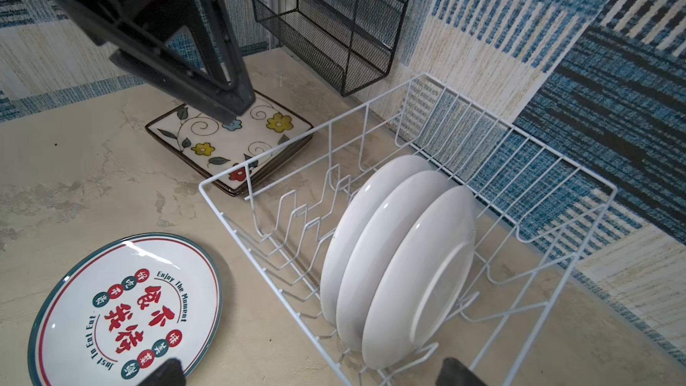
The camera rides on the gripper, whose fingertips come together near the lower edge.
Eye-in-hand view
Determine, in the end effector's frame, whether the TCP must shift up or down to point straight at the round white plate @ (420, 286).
down
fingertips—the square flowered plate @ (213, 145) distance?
43.6 centimetres
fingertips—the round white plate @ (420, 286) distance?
16.2 centimetres
